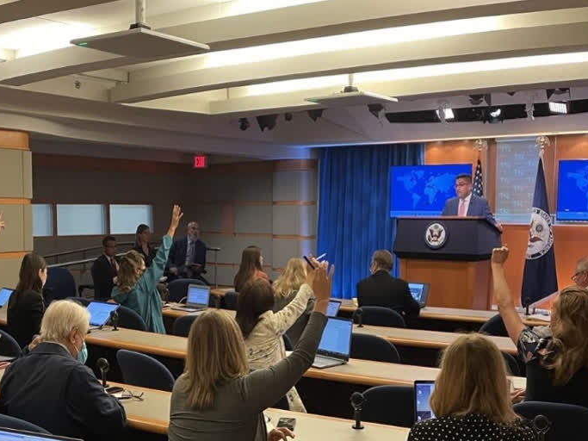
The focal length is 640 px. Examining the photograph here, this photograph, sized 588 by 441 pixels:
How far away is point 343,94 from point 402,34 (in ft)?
3.43

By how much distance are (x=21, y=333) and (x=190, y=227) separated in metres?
6.27

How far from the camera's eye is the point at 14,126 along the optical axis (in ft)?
25.6

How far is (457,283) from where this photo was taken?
7.21 metres

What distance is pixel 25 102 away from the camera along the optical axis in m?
7.63

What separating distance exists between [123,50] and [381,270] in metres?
3.05

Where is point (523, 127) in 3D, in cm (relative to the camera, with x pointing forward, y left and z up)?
(928, -336, 135)

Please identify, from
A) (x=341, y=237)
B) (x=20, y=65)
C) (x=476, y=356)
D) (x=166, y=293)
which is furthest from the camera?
(x=341, y=237)

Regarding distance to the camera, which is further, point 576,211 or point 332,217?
point 332,217

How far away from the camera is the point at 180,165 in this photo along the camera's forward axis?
45.1ft

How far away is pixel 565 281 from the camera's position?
929 cm

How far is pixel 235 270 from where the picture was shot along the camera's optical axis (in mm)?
12902

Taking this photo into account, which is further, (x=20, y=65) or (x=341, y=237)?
(x=341, y=237)

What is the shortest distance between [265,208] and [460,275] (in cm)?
603

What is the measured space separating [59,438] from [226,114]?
6.66 m

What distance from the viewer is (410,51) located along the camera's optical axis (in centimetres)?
542

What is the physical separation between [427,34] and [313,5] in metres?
1.42

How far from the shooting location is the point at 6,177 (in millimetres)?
7761

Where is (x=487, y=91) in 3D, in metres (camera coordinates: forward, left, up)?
(6.69, -2.04, 1.35)

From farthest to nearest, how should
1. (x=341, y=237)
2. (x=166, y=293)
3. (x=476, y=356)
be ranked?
1. (x=341, y=237)
2. (x=166, y=293)
3. (x=476, y=356)

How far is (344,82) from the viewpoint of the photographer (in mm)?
7587

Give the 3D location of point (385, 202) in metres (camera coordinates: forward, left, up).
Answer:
(11.11, -1.59, 0.31)
